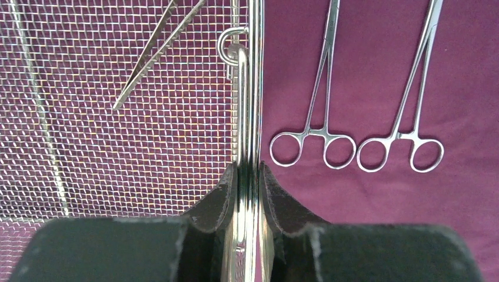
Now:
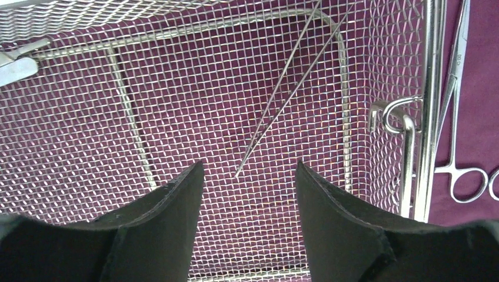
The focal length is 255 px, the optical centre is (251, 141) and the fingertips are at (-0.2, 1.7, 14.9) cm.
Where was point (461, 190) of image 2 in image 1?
[334, 156]
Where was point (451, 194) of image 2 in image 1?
[323, 159]
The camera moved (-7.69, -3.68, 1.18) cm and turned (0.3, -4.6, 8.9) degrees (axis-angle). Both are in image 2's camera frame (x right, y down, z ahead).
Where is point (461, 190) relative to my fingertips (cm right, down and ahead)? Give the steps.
Same point in image 1: (334, 156)
Lens distortion: small
With the camera's turn undone = (334, 156) rotated by (-0.3, 4.6, -8.9) degrees = (359, 143)
Disparity in x = 359 − 461 = -102 px
Pixels from centre = 359 − 251 = 108 px
Depth = (focal length × move right − pixels from centre × move ahead) / disparity = (255 × (-7.69) − 108 × 1.18) / (-102) = (-1960.95 − 127.44) / (-102) = -2088.39 / (-102) = 20.5 cm
Right of the camera ≈ 17.2 cm
Down from the camera ≈ 4.0 cm
Offset = (right, down, depth) − fingertips = (17.2, 4.0, 20.5) − (-0.2, 1.7, 14.9) = (17.4, 2.3, 5.6) cm
Would the fingertips close on that exact spot? no
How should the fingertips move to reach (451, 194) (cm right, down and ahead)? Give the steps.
Same point in image 1: (323, 159)
Lens distortion: small
With the camera's turn undone = (323, 159) rotated by (-0.3, 4.6, -8.9) degrees = (348, 148)
Disparity in x = 348 − 451 = -103 px
Pixels from centre = 348 − 251 = 97 px
Depth = (focal length × move right − pixels from centre × move ahead) / disparity = (255 × (-7.69) − 97 × 1.18) / (-103) = (-1960.95 − 114.46) / (-103) = -2075.41 / (-103) = 20.1 cm
Right of the camera ≈ 16.0 cm
Down from the camera ≈ 4.3 cm
Offset = (right, down, depth) − fingertips = (16.0, 4.3, 20.1) − (-0.2, 1.7, 14.9) = (16.2, 2.6, 5.2) cm
Would the fingertips close on that exact spot? no
